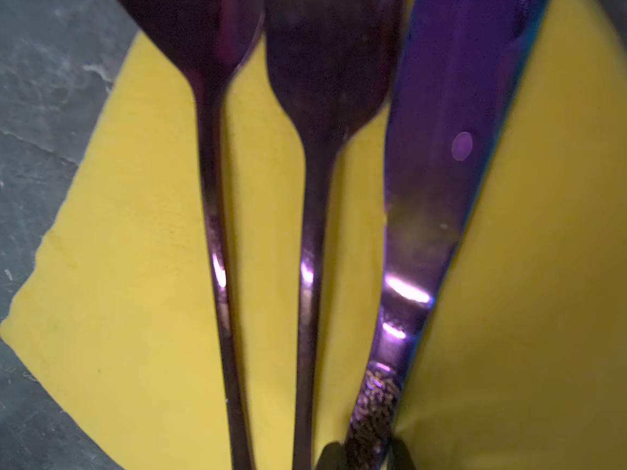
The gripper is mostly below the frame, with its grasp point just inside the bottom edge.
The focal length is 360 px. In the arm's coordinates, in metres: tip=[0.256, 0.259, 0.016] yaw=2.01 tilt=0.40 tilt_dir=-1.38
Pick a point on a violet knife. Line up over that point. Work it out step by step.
Violet knife: at (441, 147)
Where the gripper would land: (364, 464)
Offset right in the image ~ 0.015 m
Offset up in the image ~ 0.076 m
Image right, in the arm's axes = (cos(yaw), sin(yaw)) = (cos(2.01), sin(2.01)) = (-0.425, 0.905)
Image up, in the arm's axes = (-sin(yaw), cos(yaw)) = (-0.905, -0.425)
Move = offset right * image right + offset up * image up = 0.015 * (-0.425, 0.905) + 0.076 * (-0.905, -0.425) = (-0.075, -0.019) m
New position = tip + move = (0.256, 0.259) + (-0.075, -0.019) = (0.181, 0.240) m
Length of the move = sqrt((-0.075)**2 + (-0.019)**2) = 0.077 m
Lined up before moving (within 0.02 m)? 0.077 >= 0.02, so no
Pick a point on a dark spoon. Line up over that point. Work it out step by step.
Dark spoon: at (212, 176)
Where the gripper would land: (364, 464)
Offset right in the image ~ -0.035 m
Offset up in the image ~ 0.068 m
Image right, in the arm's axes = (cos(yaw), sin(yaw)) = (cos(2.01), sin(2.01)) = (-0.425, 0.905)
Image up, in the arm's axes = (-sin(yaw), cos(yaw)) = (-0.905, -0.425)
Move = offset right * image right + offset up * image up = -0.035 * (-0.425, 0.905) + 0.068 * (-0.905, -0.425) = (-0.047, -0.061) m
New position = tip + move = (0.256, 0.259) + (-0.047, -0.061) = (0.209, 0.198) m
Length of the move = sqrt((-0.047)**2 + (-0.061)**2) = 0.077 m
Lined up before moving (within 0.02 m)? 0.077 >= 0.02, so no
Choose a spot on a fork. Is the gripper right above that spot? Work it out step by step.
Fork: at (317, 147)
Where the gripper would land: (364, 464)
Offset right in the image ~ -0.009 m
Offset up in the image ~ 0.075 m
Image right, in the arm's axes = (cos(yaw), sin(yaw)) = (cos(2.01), sin(2.01)) = (-0.425, 0.905)
Image up, in the arm's axes = (-sin(yaw), cos(yaw)) = (-0.905, -0.425)
Move = offset right * image right + offset up * image up = -0.009 * (-0.425, 0.905) + 0.075 * (-0.905, -0.425) = (-0.064, -0.040) m
New position = tip + move = (0.256, 0.259) + (-0.064, -0.040) = (0.192, 0.219) m
Length of the move = sqrt((-0.064)**2 + (-0.040)**2) = 0.075 m
Lined up (within 0.02 m)? 0.075 >= 0.02, so no
